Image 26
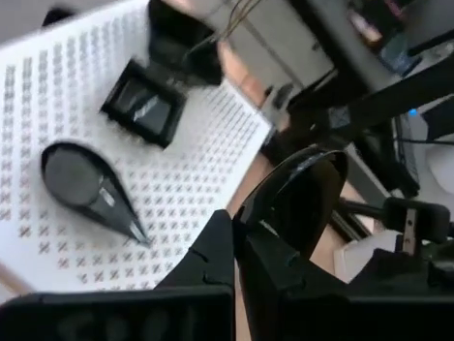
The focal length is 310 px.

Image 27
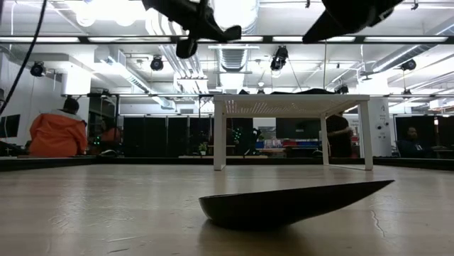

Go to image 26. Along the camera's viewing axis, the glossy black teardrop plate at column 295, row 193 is 5 in out.
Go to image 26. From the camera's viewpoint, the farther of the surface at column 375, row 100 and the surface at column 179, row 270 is the surface at column 375, row 100.
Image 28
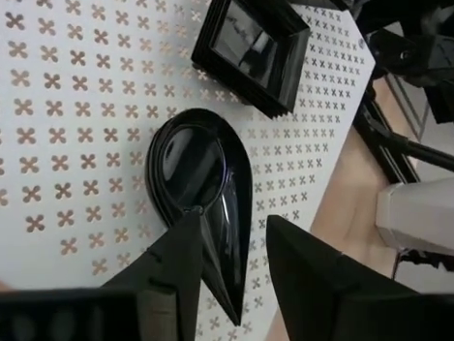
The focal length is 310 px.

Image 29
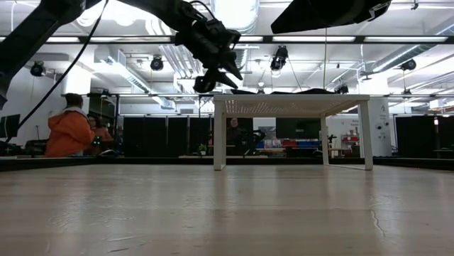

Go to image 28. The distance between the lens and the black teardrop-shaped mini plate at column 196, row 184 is 6 in.
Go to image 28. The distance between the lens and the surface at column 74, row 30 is 5 in.
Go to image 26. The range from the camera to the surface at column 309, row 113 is 23 in.
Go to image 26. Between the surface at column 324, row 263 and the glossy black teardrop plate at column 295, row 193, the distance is 22 in.
